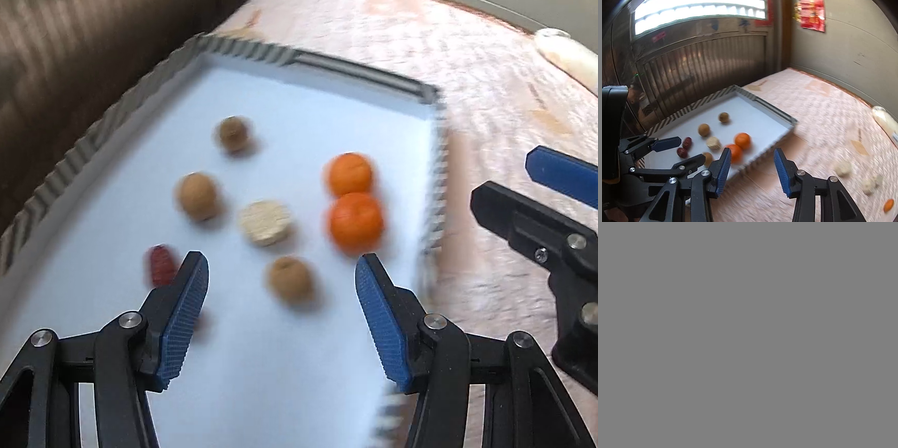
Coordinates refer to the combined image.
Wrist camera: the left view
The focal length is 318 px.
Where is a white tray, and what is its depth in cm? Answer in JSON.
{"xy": [264, 90], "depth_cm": 26.7}
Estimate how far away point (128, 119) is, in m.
0.220
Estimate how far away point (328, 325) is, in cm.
15.0
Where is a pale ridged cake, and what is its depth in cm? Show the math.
Pixel: (264, 222)
Endpoints: (242, 231), (290, 213)
Apparent size = sqrt((290 - 242)**2 + (231 - 213)**2) = 51 px
Physical size ~ 2.7 cm
Depth = focal length * physical size / apparent size = 318 * 2.7 / 51 = 16.8 cm
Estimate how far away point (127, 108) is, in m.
0.215
